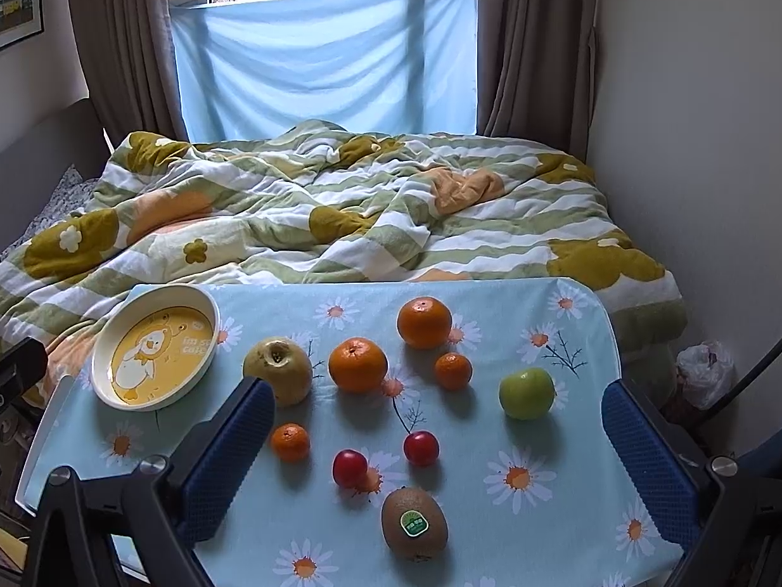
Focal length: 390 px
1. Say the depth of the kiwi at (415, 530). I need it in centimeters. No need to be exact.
24 cm
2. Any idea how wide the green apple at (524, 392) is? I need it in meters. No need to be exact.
0.05 m
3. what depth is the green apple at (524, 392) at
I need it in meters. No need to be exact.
0.33 m
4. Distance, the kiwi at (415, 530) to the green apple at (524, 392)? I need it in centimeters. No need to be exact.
15 cm
